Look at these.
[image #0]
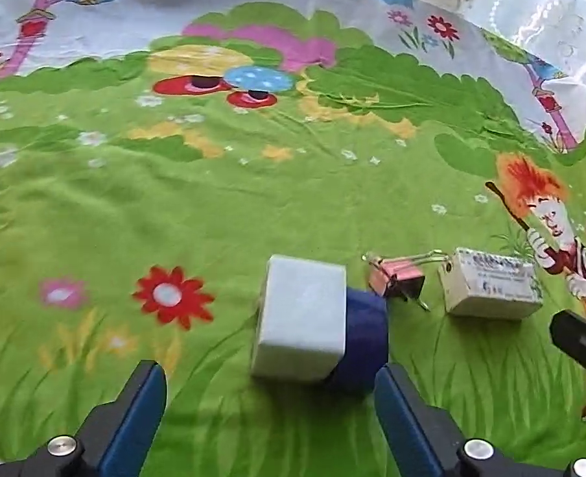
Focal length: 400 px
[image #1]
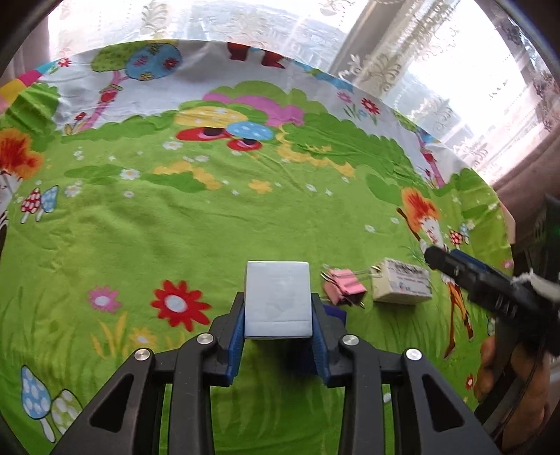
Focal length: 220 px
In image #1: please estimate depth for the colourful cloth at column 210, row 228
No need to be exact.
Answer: 0.16 m
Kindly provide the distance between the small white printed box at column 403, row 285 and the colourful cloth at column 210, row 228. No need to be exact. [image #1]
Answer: 0.17 m
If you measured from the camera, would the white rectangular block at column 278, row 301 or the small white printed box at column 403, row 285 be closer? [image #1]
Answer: The white rectangular block
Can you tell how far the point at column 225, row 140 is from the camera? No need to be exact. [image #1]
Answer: 0.21 m
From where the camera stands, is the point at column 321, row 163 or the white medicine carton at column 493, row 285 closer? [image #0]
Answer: The white medicine carton at column 493, row 285
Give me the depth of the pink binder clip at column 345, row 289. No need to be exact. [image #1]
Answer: 0.14 m
